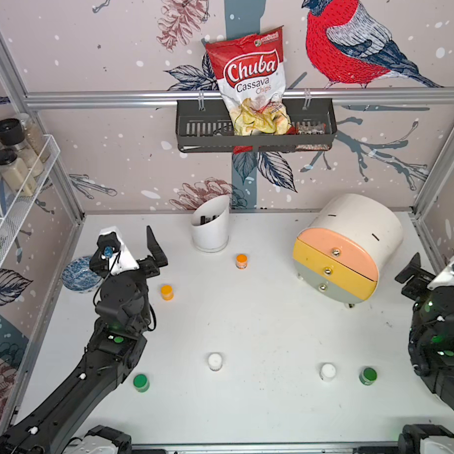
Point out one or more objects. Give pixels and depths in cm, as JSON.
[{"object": "round white drawer cabinet", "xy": [341, 255], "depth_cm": 85.0}, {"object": "yellow middle drawer", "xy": [363, 285], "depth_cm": 85.6}, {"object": "pink top drawer", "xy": [342, 247], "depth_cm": 85.2}, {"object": "grey bottom drawer", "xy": [322, 284], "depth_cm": 96.4}, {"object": "green paint can", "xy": [368, 376], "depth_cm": 83.9}]
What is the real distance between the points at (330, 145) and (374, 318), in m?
0.475
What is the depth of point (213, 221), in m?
0.990
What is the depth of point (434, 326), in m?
0.623
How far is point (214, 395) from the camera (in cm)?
84.9
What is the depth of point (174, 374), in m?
0.876
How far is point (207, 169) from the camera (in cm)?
115.8
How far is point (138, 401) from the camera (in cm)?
83.5
